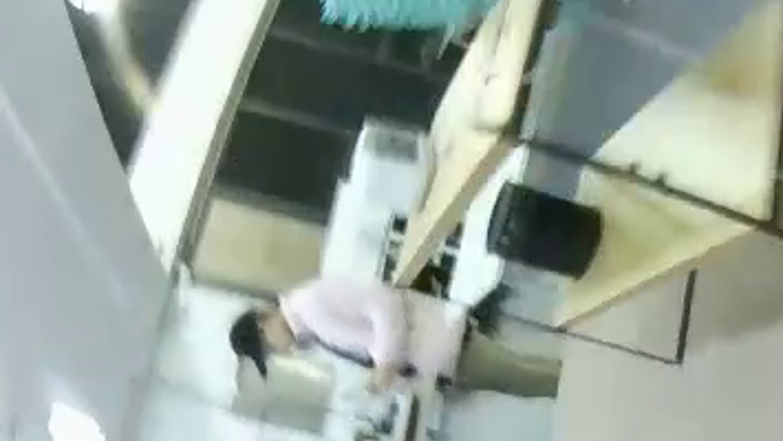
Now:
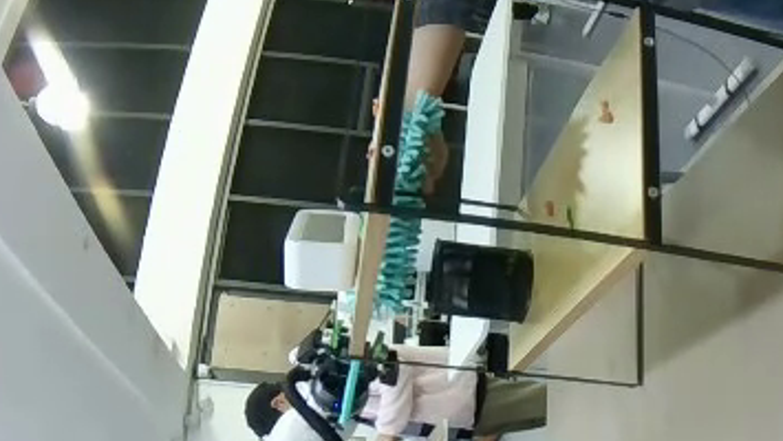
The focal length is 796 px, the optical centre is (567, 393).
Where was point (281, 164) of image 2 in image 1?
[296, 77]
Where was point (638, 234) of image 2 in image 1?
[757, 214]
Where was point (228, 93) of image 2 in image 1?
out of view
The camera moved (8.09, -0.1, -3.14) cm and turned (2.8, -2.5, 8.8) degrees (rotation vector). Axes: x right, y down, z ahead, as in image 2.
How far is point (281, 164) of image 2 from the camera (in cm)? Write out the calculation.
Same point in image 1: (296, 77)
Lens distortion: too large to triangulate
Depth by eye: about 595.7 cm
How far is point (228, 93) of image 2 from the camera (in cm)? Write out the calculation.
Same point in image 1: out of view, so can't triangulate
Depth by eye: about 555.8 cm
